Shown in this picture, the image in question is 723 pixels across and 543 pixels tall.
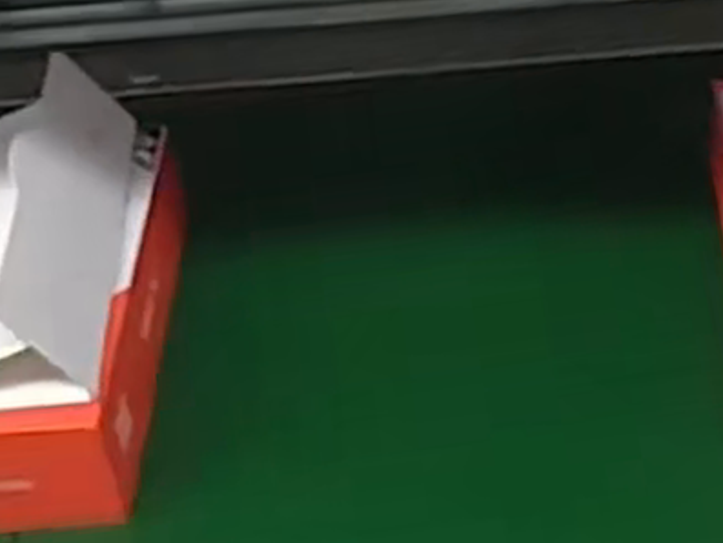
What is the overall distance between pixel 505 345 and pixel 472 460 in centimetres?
5.6

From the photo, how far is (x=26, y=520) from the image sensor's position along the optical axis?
529mm

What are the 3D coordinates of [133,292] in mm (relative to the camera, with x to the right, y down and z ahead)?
(-91, 8, 553)

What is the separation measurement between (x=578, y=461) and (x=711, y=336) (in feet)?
0.26

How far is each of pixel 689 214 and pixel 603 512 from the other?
0.15 meters

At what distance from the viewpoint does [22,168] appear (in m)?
0.53

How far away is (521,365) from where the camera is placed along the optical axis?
612 mm

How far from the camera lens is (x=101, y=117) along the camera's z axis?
58.8 cm

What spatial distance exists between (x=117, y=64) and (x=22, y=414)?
0.31 meters

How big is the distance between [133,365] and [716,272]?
0.26m

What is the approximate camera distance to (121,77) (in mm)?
757

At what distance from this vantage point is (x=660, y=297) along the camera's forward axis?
61.1 cm

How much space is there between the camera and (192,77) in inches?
30.28

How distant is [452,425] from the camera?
60.1cm

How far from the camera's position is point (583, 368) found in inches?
23.76

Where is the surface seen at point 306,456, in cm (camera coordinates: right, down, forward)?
(-2.3, 7.8, 59.4)

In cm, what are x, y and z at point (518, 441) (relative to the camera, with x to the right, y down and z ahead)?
(6.8, 7.2, 59.3)

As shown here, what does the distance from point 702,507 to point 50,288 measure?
0.911ft
